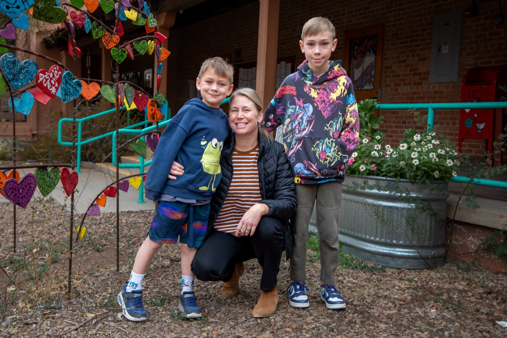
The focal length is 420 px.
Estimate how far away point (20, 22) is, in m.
1.967
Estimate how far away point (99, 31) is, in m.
2.516
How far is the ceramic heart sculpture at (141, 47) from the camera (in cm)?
280.5
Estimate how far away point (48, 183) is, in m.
2.129
